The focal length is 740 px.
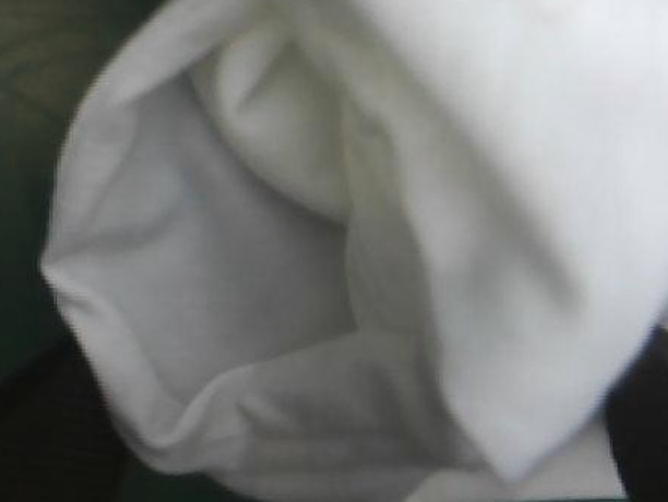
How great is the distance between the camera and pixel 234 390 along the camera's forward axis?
113 mm

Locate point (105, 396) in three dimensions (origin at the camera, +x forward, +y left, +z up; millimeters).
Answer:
(110, 32, -20)

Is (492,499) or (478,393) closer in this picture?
(478,393)

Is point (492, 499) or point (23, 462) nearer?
point (23, 462)

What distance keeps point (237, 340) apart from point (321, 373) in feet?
0.049

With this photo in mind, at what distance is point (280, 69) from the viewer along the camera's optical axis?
95 mm

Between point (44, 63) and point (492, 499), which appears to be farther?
point (492, 499)

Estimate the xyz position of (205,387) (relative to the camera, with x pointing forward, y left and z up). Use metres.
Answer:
(0.115, 0.019, -0.020)

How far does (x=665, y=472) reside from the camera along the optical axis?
0.334 feet

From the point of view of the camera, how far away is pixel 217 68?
9.5cm

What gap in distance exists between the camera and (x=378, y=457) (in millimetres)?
111

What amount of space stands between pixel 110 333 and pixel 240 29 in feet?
0.155

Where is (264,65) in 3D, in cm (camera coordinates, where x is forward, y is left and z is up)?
(9.4, 0.9, 2.4)

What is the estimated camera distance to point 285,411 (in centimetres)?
11.2

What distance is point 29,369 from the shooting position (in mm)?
103

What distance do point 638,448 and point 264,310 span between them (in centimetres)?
5.9

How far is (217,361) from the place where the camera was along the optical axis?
116 millimetres

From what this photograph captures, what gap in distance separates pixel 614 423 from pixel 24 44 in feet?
0.336

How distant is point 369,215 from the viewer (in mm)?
96

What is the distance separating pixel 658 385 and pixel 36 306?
9.1 centimetres

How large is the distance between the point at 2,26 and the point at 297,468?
2.92 inches
